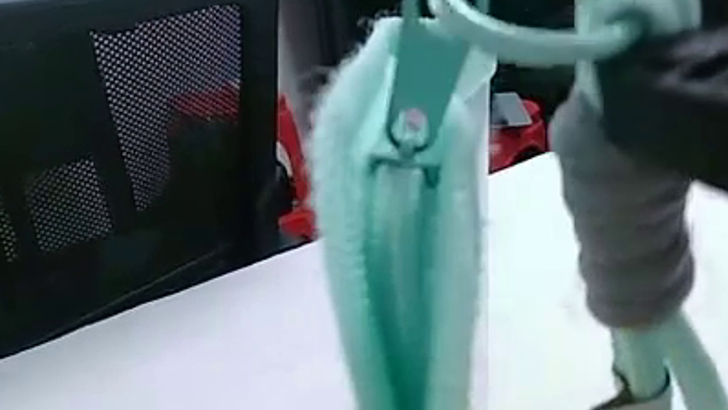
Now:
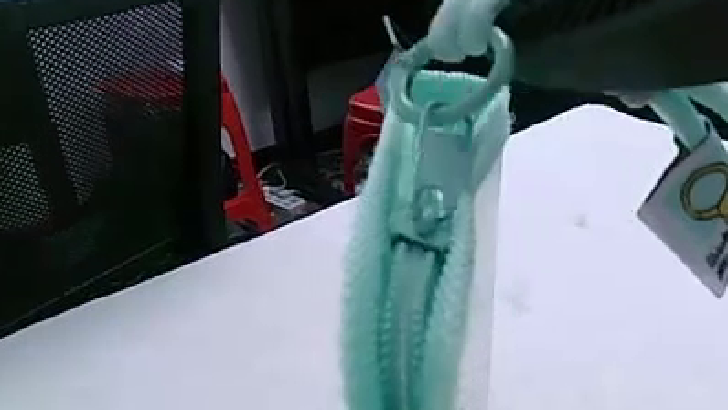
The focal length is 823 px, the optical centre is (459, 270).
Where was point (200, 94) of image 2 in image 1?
[255, 103]
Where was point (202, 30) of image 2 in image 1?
[259, 38]
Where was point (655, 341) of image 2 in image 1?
[724, 356]
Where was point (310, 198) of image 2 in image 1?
hidden
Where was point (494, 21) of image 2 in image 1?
moved
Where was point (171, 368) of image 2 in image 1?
[219, 375]
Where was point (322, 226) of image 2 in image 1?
hidden
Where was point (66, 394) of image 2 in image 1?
[114, 399]
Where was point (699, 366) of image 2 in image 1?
out of view
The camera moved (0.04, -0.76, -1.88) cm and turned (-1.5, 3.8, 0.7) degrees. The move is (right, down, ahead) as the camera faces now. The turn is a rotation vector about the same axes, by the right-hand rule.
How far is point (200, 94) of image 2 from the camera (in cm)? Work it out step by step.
Match in image 1: (255, 103)
Lens distortion: small
With the camera's turn undone = (255, 103) rotated by (1.5, -3.8, -0.7) degrees = (192, 80)
Parallax in y = 80 − 94 = -14 px
Pixels from centre = 80 − 270 = -190 px
Depth = (focal length × move down − pixels from centre × move ahead) ÷ parallax = (823 × (-0.76) − (-190) × (-1.88)) ÷ (-14) = (-625.48 − 357.2) ÷ (-14) = -982.68 ÷ (-14) = 70.2 cm
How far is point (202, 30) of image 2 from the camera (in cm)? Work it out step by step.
Match in image 1: (259, 38)
Lens distortion: small
With the camera's turn undone = (259, 38) rotated by (1.5, -3.8, -0.7) degrees = (195, 13)
Parallax in y = 13 − 30 = -17 px
Pixels from centre = 13 − 270 = -257 px
Depth = (focal length × move down − pixels from centre × move ahead) ÷ parallax = (823 × (-0.76) − (-257) × (-1.88)) ÷ (-17) = (-625.48 − 483.16) ÷ (-17) = -1108.64 ÷ (-17) = 65.2 cm
